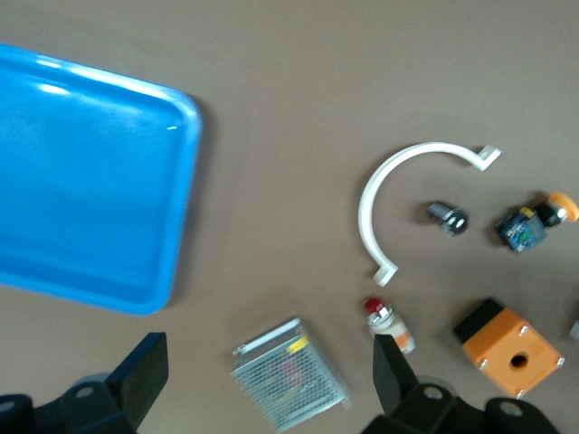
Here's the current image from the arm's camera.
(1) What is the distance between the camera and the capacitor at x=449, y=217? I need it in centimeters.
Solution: Roughly 37 centimetres from the viewpoint.
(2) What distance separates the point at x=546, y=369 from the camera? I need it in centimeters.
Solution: I'd estimate 41 centimetres.
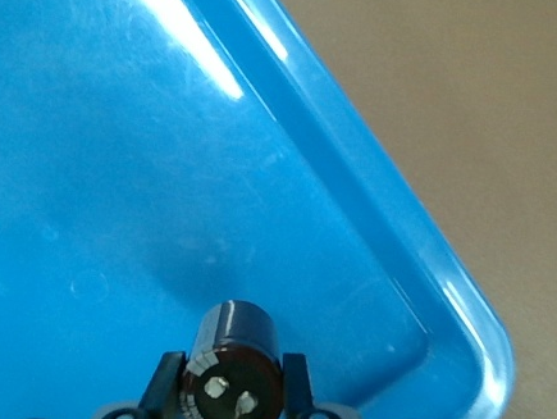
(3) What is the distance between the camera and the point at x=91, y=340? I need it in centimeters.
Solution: Roughly 22 centimetres from the viewpoint.
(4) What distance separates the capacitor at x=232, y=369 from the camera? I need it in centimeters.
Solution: I'd estimate 14 centimetres.
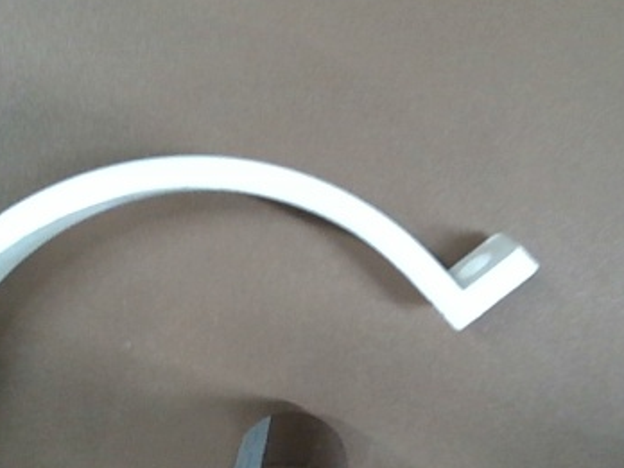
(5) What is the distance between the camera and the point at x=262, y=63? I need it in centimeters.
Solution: Roughly 18 centimetres from the viewpoint.
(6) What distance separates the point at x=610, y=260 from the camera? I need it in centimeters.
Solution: I'd estimate 19 centimetres.
